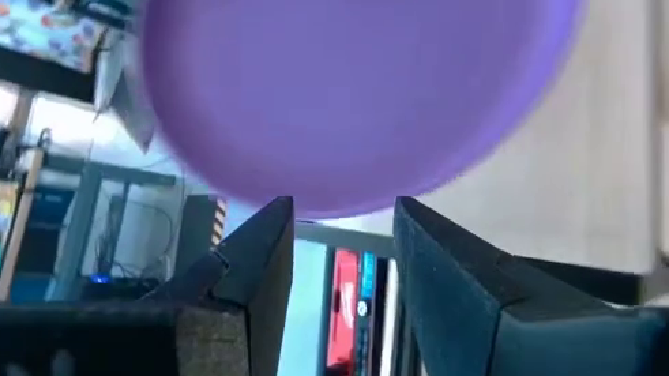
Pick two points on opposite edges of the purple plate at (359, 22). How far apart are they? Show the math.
Real size ≈ 18.6 cm
Opposite edges: (142, 54), (566, 54)
Apparent size = 566 - 142 = 424 px
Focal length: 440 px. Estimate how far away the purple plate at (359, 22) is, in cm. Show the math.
Depth = focal length * real size / apparent size = 440 * 18.6 / 424 = 19.3 cm
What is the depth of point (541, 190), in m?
0.203
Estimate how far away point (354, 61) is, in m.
0.195
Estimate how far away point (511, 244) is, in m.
0.208
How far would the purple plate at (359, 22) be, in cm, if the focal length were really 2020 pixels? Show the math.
Depth = focal length * real size / apparent size = 2020 * 18.6 / 424 = 88.6 cm
